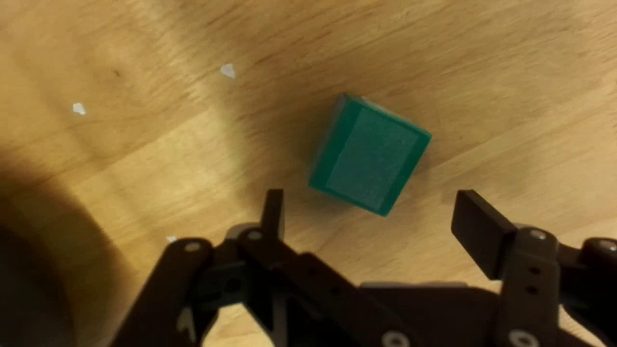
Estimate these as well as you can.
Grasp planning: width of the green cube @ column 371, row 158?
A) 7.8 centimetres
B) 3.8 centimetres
B
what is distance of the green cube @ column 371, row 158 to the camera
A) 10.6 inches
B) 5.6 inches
B
